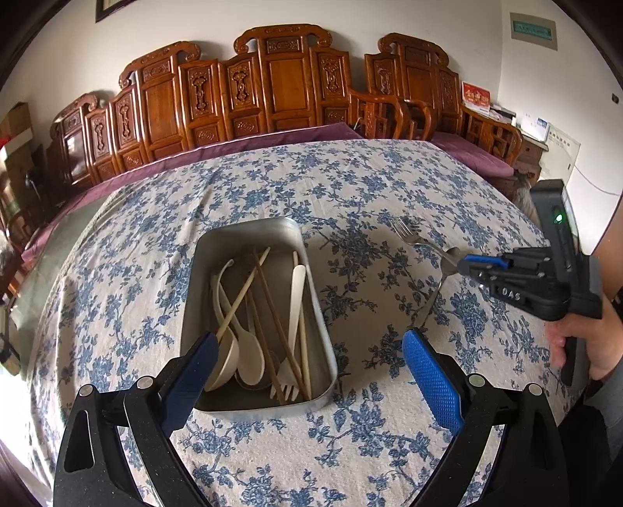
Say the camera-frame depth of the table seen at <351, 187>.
Roughly 43.3 cm.
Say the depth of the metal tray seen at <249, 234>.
Roughly 28.7 cm.
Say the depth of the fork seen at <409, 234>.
Roughly 33.7 cm.
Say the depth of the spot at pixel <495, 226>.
Roughly 35.5 cm.
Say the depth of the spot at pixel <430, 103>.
Roughly 111.4 cm.
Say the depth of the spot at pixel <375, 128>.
Roughly 89.6 cm.
